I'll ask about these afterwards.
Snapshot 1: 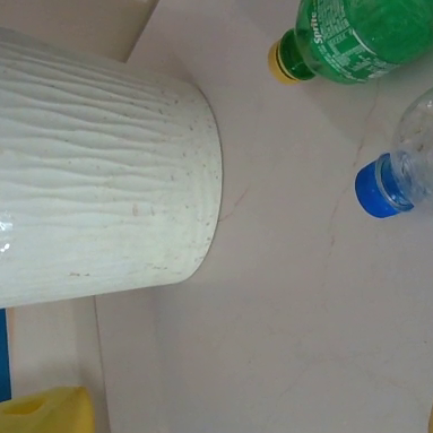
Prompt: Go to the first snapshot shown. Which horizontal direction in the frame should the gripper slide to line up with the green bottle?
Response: Right

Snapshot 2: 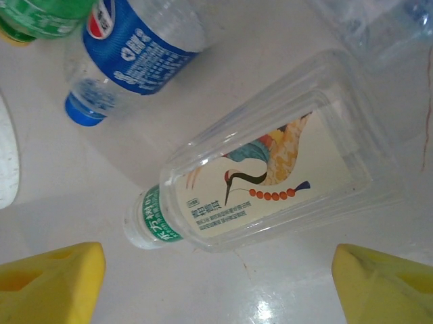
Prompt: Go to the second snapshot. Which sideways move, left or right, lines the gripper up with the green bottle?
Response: Left

